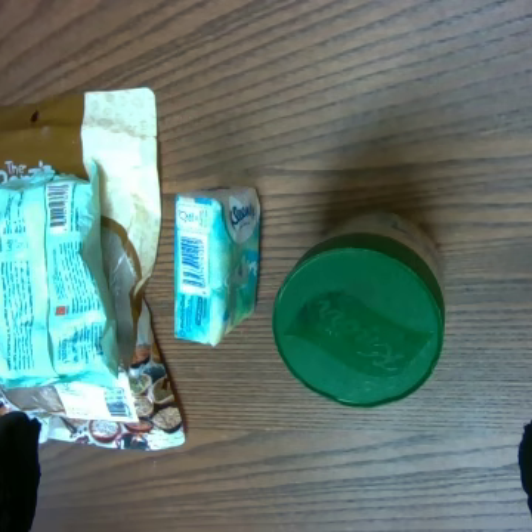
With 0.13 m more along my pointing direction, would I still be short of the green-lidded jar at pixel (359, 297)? No.
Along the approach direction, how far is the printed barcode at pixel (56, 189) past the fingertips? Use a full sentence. The approach depth from the fingertips to the printed barcode at pixel (56, 189) is about 185 mm.
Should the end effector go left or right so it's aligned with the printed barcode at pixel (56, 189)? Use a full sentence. The side of the gripper that the printed barcode at pixel (56, 189) is on is the left.
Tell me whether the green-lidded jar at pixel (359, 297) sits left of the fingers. No.
